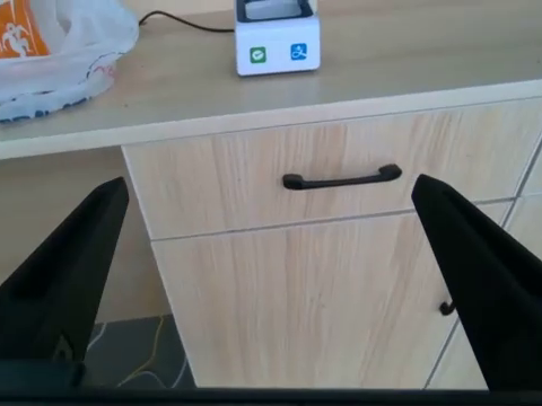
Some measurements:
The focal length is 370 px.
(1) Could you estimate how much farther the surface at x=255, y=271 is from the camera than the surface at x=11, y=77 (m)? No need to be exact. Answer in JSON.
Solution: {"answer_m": 0.17}
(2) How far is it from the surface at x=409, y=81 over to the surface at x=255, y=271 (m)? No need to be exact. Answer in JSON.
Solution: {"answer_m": 0.31}
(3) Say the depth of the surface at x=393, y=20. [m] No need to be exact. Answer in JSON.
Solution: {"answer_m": 0.59}
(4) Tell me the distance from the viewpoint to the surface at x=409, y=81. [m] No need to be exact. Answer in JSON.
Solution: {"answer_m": 0.42}
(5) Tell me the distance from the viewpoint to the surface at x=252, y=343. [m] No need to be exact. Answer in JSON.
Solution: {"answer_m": 0.64}
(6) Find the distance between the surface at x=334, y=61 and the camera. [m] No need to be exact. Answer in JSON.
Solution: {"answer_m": 0.47}
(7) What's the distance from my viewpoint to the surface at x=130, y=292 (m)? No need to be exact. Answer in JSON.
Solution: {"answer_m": 1.13}
